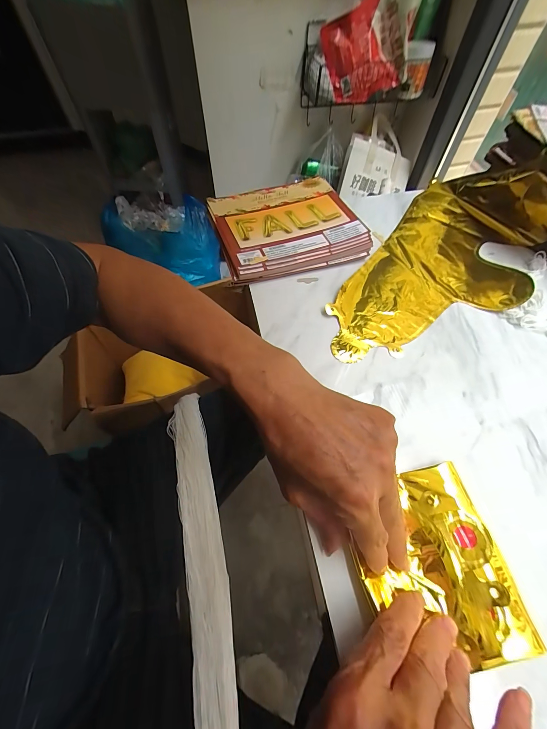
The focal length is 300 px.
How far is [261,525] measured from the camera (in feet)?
2.65

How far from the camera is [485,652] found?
20.5cm

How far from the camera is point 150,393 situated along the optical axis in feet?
2.31

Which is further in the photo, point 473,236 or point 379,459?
point 473,236

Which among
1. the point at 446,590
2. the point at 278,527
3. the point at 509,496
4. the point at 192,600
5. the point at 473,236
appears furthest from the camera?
the point at 278,527

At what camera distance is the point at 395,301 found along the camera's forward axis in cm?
37.5

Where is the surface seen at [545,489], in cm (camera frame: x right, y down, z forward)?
(24.4, 11.2, 26.5)

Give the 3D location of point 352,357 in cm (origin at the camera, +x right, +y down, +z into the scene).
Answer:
(8.9, -0.7, 33.4)

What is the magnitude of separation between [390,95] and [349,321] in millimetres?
816

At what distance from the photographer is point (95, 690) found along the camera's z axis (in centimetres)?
29.5

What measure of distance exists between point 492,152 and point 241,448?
575 millimetres

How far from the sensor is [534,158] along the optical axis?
38.1 centimetres

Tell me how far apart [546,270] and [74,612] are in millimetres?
697

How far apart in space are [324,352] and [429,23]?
0.85m

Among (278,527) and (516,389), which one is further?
(278,527)

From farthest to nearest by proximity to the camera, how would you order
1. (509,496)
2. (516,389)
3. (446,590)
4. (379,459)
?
(516,389)
(509,496)
(446,590)
(379,459)

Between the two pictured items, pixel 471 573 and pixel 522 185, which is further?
pixel 522 185

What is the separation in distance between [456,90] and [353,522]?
0.95 metres

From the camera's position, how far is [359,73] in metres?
0.66

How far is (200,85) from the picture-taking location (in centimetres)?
85.8

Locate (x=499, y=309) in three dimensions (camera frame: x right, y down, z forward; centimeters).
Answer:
(28.1, -6.8, 36.8)

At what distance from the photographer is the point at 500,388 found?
316 millimetres

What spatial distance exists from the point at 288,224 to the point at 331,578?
41.8cm
